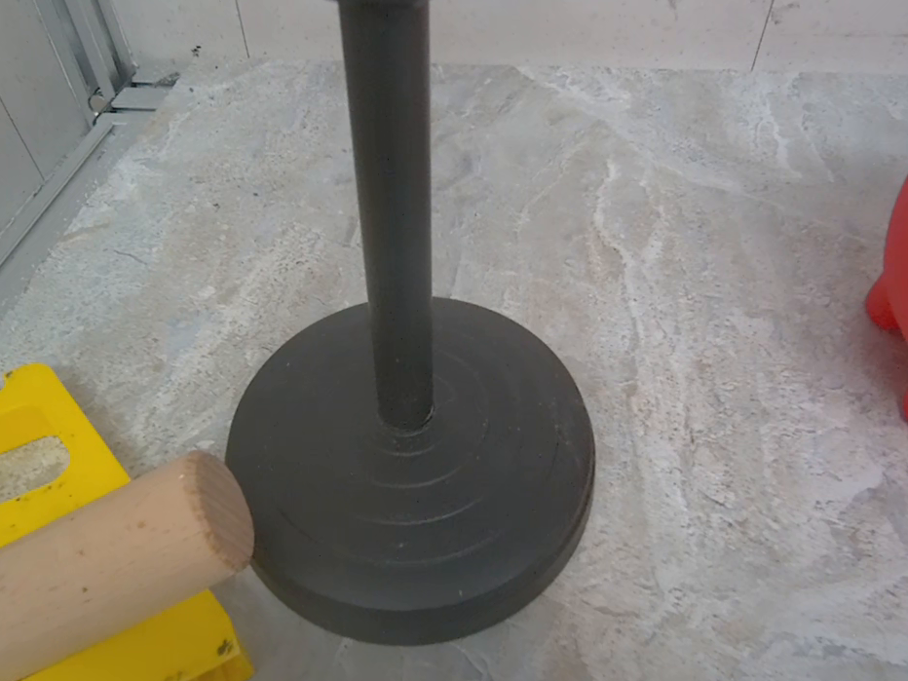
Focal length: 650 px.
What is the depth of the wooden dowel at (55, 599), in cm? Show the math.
Physical span ≈ 2.9 cm
Edges: (25, 536), (81, 652)
Span in the image = √((81 − 25)² + (652 − 536)²) = 129 px
Distance from the camera = focal length × physical span ÷ span in the image = 650 × 2.9 ÷ 129 = 14.6 cm
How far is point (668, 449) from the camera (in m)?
0.200
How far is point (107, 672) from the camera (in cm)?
15.2
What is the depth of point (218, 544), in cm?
14.6
